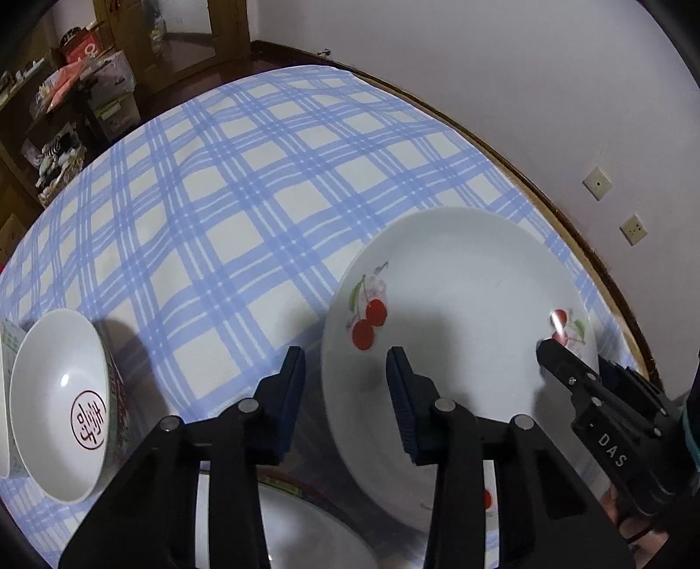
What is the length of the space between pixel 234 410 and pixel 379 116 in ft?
0.873

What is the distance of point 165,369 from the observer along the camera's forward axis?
0.120 m

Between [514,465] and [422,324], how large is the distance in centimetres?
9.8

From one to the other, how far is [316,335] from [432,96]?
1.083 meters

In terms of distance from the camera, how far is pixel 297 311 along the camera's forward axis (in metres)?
0.141

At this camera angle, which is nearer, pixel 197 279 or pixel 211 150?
pixel 197 279

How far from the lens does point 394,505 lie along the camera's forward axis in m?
0.082

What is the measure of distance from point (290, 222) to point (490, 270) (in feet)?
0.439

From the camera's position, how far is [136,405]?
11.1 cm

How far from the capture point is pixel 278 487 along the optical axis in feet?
0.222

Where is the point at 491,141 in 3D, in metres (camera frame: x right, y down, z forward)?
(0.528, -0.521, 0.772)

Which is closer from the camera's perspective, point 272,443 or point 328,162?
point 272,443

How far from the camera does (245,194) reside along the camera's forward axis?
16.7cm

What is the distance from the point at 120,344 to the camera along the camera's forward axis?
0.408ft

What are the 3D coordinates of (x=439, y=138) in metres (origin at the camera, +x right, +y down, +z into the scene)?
(0.090, -0.141, 0.222)

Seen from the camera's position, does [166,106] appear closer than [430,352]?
No

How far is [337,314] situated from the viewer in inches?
4.61

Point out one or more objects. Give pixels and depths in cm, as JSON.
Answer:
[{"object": "checked tablecloth", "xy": [227, 211], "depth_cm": 16.0}]
